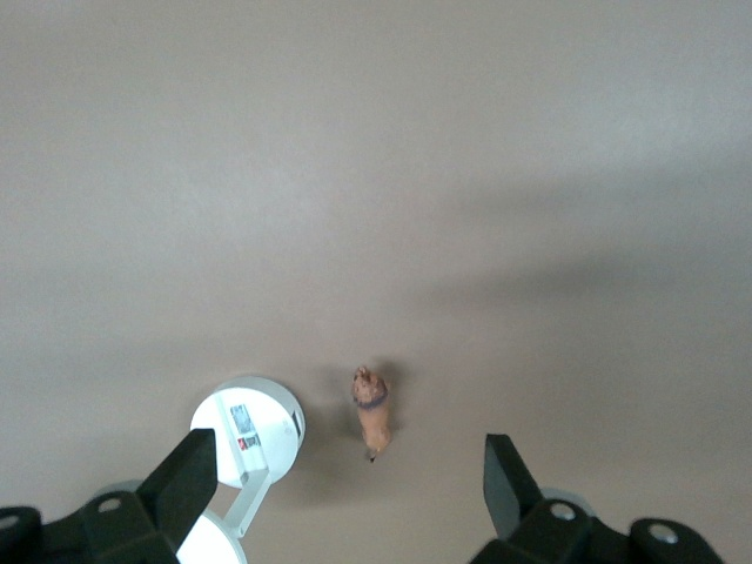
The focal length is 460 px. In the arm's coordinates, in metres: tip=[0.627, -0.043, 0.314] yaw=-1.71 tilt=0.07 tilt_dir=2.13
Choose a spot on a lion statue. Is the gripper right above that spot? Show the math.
Lion statue: at (373, 409)
Spot straight below the gripper: (387, 304)
Error right in the image ≈ -0.013 m
Error up in the image ≈ -0.091 m
Image right, in the arm's axes = (cos(yaw), sin(yaw)) = (cos(-1.71), sin(-1.71)) = (-0.139, -0.990)
Image up, in the arm's axes = (-sin(yaw), cos(yaw)) = (0.990, -0.139)
Move = error right × image right + error up × image up = -0.013 × (-0.139, -0.990) + (-0.091) × (0.990, -0.139) = (-0.088, 0.026) m
Target = tip + move = (0.627, -0.043) + (-0.088, 0.026) = (0.539, -0.017) m
Length of the move = √((-0.088)² + 0.026²) = 0.092 m
Lined up (within 0.02 m)? 0.092 ≥ 0.02, so no
